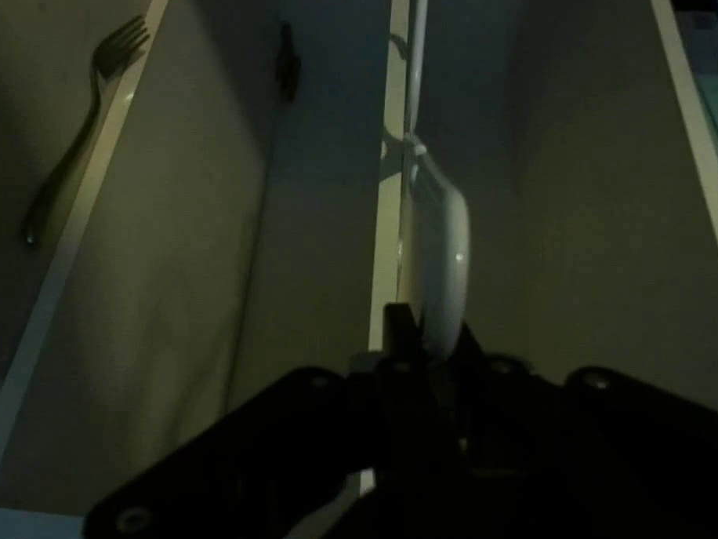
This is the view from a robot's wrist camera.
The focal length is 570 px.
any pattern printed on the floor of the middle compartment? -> No, it looks plain, with just shadows and uneven light on it.
Out of the point at (72, 321) and the point at (157, 368), which is closer in? Tell me briefly. -> Going with the point at (72, 321).
Could you estimate how far the point at (262, 354) is from the camera? Tell me briefly. -> 28.3 inches.
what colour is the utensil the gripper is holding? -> White or pale grey
Please determine whether the point at (31, 377) is closer to the camera than the point at (128, 21). Yes or no? -> yes
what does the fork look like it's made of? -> It looks like metal.
what is distance of the fork @ (86, 127) to the camera
Tell me briefly. -> Estimated at 13.4 inches.
